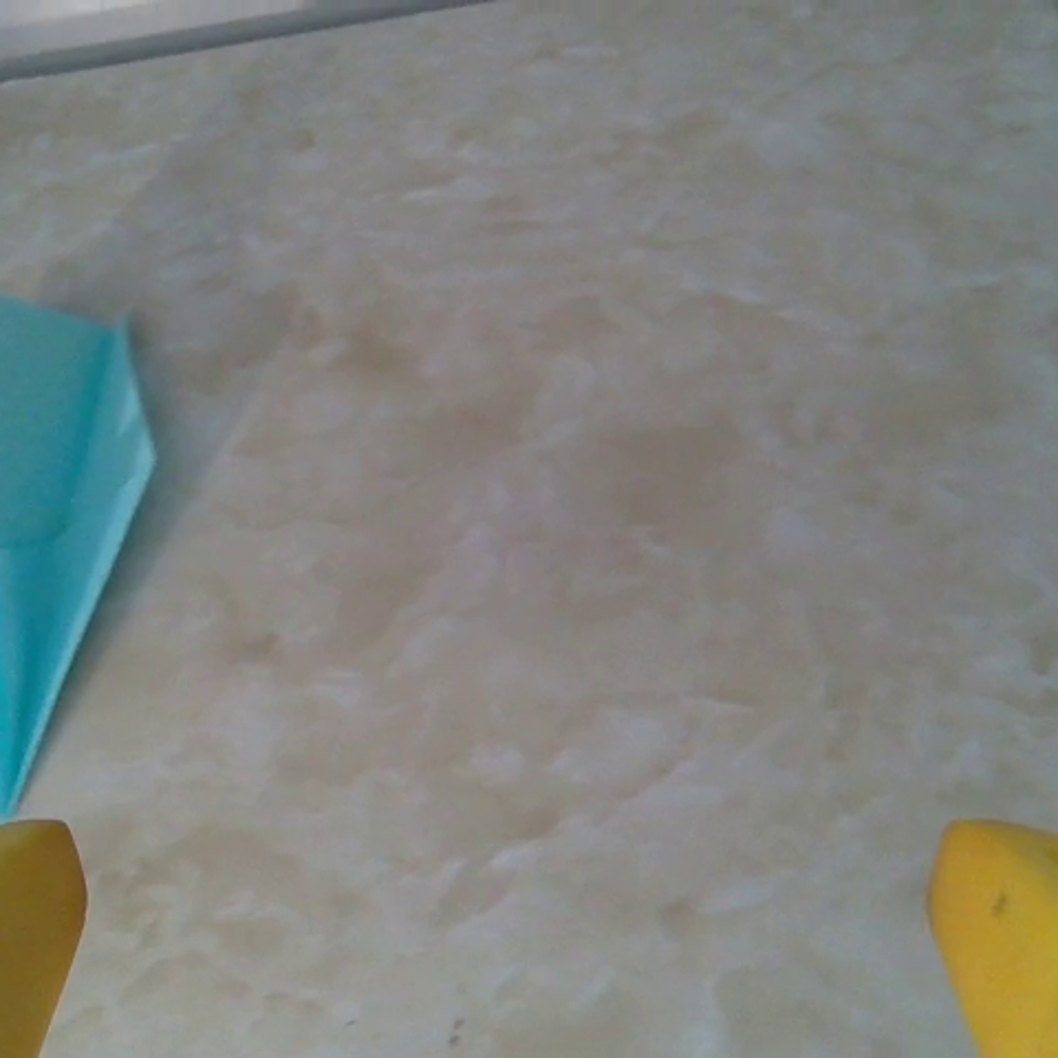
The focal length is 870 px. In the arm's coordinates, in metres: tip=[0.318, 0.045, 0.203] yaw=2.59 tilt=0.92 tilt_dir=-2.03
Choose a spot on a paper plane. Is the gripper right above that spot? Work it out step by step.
Paper plane: at (7, 530)
Where the gripper would land: (582, 933)
Gap right in the image: about -0.203 m
Gap up in the image: about 0.135 m
Image right, in the arm's axes = (cos(yaw), sin(yaw)) = (cos(2.59), sin(2.59)) = (-0.852, 0.524)
Image up, in the arm's axes = (-sin(yaw), cos(yaw)) = (-0.524, -0.852)
Move = gap right * image right + gap up * image up = -0.203 * (-0.852, 0.524) + 0.135 * (-0.524, -0.852) = (0.102, -0.221) m
New position = tip + move = (0.318, 0.045) + (0.102, -0.221) = (0.420, -0.176) m
Length of the move = sqrt(0.102^2 + (-0.221)^2) = 0.243 m
Lined up (within 0.02 m)? 0.243 >= 0.02, so no
